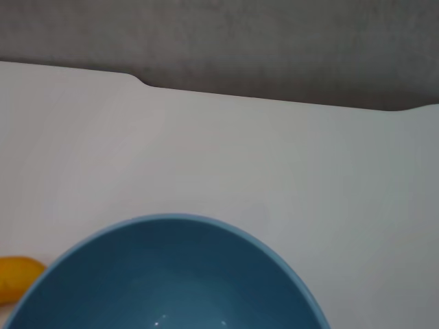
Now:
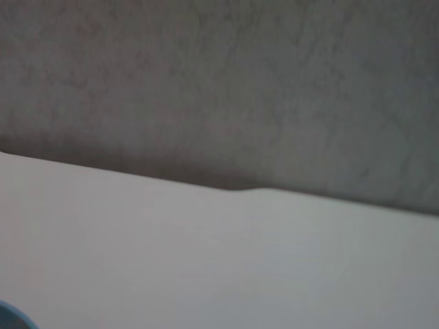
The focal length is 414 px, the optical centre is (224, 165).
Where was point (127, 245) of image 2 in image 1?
[288, 189]
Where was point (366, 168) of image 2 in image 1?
out of view
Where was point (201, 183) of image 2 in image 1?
[352, 103]
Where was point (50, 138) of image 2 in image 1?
[190, 67]
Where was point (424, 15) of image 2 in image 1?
out of view
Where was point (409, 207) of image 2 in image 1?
out of view
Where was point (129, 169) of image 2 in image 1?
[271, 93]
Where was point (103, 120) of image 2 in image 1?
[241, 44]
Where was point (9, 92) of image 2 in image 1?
[145, 24]
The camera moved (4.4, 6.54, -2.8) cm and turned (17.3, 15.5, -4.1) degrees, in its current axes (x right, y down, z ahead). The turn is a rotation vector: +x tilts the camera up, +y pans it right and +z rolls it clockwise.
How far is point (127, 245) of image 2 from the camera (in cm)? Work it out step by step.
In image 1: (288, 189)
Lens distortion: small
Corrected for the turn = (288, 189) rotated by (-17.3, -15.5, 4.1) degrees = (168, 322)
Disparity in y = 322 - 245 = 77 px
Pixels from centre = 322 - 165 = 157 px
Depth = (focal length * move down - pixels from centre * move ahead) / disparity = (414 * 6.54 - 157 * (-2.8)) / 77 = (2707.56 - (-439.6)) / 77 = 3147.16 / 77 = 40.9 cm
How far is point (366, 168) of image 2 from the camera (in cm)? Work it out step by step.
In image 1: out of view, so can't triangulate
Depth: about 51.1 cm
